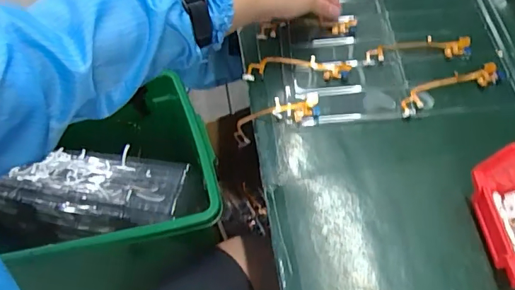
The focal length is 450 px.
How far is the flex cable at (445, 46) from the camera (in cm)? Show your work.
Edges: (367, 50), (470, 45)
Real span ≈ 12.6 cm
Span in pixels = √((470 − 367)² + (50 − 45)²) = 103 px
Depth = focal length × real span ÷ span in pixels = 450 × 12.6 ÷ 103 = 55.0 cm
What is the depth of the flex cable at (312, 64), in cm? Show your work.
Edges: (247, 67), (354, 67)
Real span ≈ 13.0 cm
Span in pixels = 354 − 247 = 107 px
Depth = focal length × real span ÷ span in pixels = 450 × 13.0 ÷ 107 = 54.7 cm
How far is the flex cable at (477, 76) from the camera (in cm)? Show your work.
Edges: (400, 106), (497, 68)
Real span ≈ 11.8 cm
Span in pixels = √((497 − 400)² + (106 − 68)²) = 104 px
Depth = focal length × real span ÷ span in pixels = 450 × 11.8 ÷ 104 = 51.1 cm
